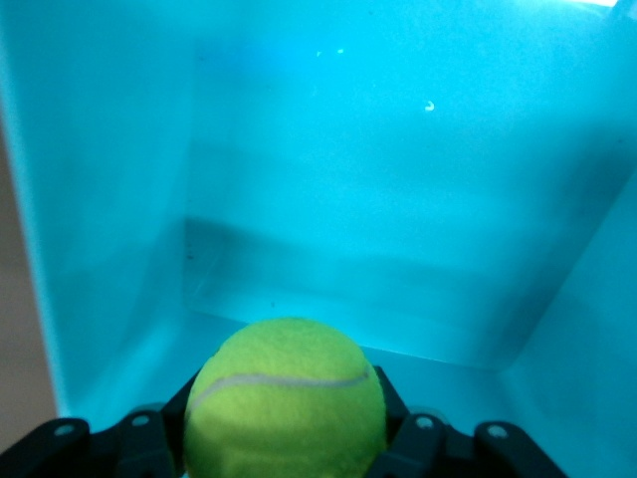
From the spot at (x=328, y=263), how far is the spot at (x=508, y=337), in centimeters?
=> ~13 cm
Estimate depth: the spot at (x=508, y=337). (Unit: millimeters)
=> ~245 mm
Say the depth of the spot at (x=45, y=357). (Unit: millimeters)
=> ~277 mm
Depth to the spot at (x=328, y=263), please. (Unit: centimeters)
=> ~23 cm
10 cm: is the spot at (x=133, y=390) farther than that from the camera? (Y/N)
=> Y
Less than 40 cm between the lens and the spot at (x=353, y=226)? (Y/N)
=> Y
